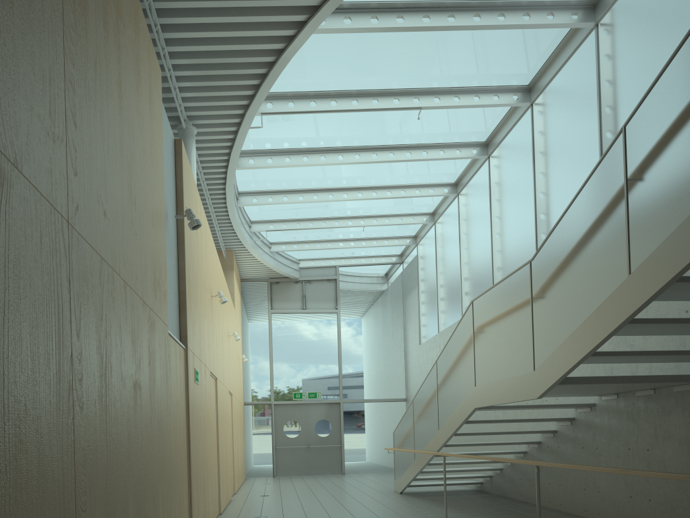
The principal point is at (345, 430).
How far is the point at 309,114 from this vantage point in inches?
337

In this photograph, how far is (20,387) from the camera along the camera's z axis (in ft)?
6.15

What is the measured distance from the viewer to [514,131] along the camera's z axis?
29.8ft

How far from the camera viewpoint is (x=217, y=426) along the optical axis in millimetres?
8540

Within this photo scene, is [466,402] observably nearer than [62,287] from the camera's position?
No

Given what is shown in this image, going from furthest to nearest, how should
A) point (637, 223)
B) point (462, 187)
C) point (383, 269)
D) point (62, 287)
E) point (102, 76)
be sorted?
point (383, 269)
point (462, 187)
point (637, 223)
point (102, 76)
point (62, 287)

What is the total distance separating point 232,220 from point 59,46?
9.26 metres

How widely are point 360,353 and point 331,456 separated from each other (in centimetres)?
311

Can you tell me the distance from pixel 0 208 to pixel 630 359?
178 inches

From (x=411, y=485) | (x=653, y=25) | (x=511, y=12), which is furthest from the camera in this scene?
(x=411, y=485)

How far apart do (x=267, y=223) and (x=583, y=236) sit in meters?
10.00

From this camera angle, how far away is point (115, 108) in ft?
10.4

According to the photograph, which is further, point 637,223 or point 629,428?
point 629,428

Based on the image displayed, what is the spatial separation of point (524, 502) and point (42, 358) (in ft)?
26.2

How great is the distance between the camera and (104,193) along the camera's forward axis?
291 cm

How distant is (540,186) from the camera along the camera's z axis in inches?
326

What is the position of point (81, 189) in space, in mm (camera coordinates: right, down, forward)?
(-1173, -1072, 2545)

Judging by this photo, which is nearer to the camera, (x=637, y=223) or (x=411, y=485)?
(x=637, y=223)

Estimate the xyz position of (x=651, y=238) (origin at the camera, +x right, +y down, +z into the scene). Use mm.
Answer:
(1883, -1178, 3513)

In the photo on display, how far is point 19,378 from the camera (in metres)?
1.87

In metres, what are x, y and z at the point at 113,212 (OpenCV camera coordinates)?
(-1.24, -1.17, 3.07)

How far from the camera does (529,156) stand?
8580mm

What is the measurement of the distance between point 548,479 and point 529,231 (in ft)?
12.3
